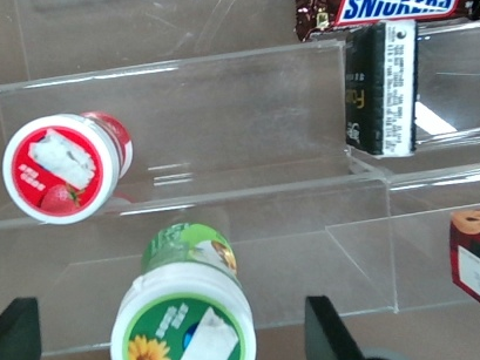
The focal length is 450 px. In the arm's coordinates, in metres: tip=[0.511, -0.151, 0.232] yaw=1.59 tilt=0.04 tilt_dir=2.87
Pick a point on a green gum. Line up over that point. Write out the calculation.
Green gum: pixel (183, 332)
Where the gripper would land: (176, 286)
Error right in the picture ≈ 0.003 m
Error up in the picture ≈ -0.016 m
Picture right, in the arm's axes = (cos(yaw), sin(yaw)) = (cos(1.59), sin(1.59)) = (-0.019, 1.000)
Picture up, in the arm's axes = (-sin(yaw), cos(yaw)) = (-1.000, -0.019)
Move = error right × picture right + error up × picture up = 0.003 × (-0.019, 1.000) + (-0.016) × (-1.000, -0.019) = (0.016, 0.003) m
New position = tip + move = (0.511, -0.151) + (0.016, 0.003) = (0.527, -0.148) m
Length of the move = √(0.016² + 0.003²) = 0.016 m
Already lined up (within 0.02 m)? 0.016 < 0.02, so yes
